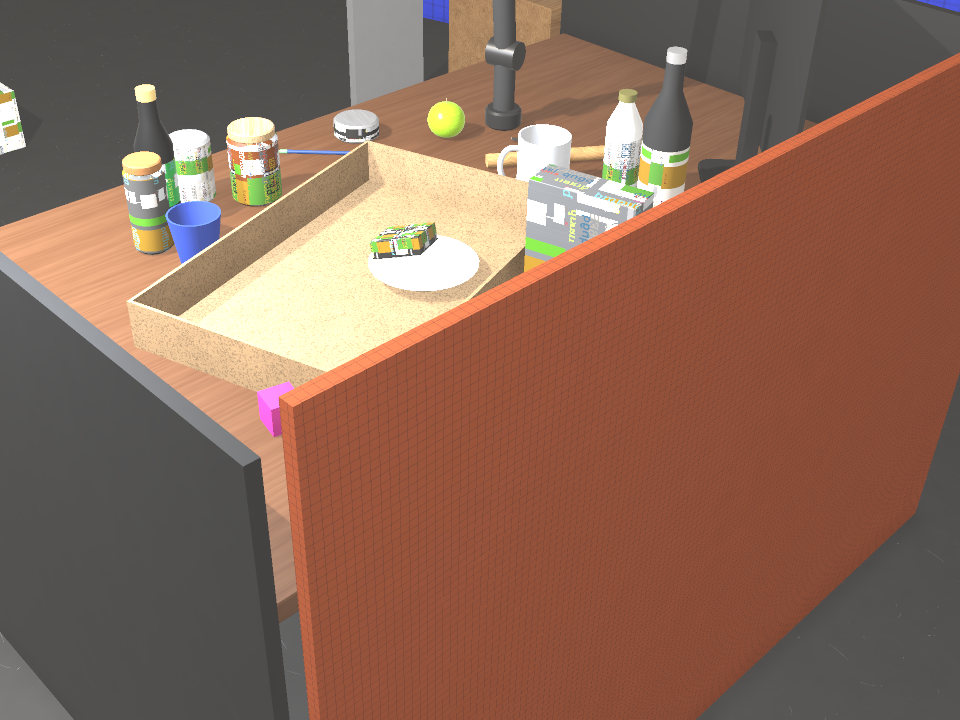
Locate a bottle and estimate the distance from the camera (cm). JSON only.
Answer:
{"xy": [667, 134], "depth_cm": 182.8}

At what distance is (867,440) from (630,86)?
87.9 cm

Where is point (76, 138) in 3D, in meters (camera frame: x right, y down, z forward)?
(-1.367, -0.751, 3.992)

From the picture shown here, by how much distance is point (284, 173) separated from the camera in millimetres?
2088

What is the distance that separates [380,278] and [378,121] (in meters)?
0.56

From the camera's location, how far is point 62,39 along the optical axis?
4746mm

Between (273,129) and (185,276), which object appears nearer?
(185,276)

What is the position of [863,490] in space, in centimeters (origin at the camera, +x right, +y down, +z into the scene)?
(72.1, 24.5, 221.5)

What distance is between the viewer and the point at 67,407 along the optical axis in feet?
4.63

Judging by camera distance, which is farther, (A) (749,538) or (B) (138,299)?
(A) (749,538)

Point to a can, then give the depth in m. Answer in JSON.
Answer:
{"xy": [356, 126], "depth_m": 2.175}

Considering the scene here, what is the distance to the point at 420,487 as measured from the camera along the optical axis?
3.845ft

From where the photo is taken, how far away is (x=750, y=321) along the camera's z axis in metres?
1.55

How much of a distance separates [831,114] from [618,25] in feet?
1.78

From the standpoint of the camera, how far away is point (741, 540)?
187.1 cm

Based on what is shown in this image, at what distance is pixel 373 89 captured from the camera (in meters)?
3.93

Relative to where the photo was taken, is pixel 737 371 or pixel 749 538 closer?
pixel 737 371

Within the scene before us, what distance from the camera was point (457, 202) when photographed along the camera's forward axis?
6.562 ft

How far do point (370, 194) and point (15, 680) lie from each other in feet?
3.56
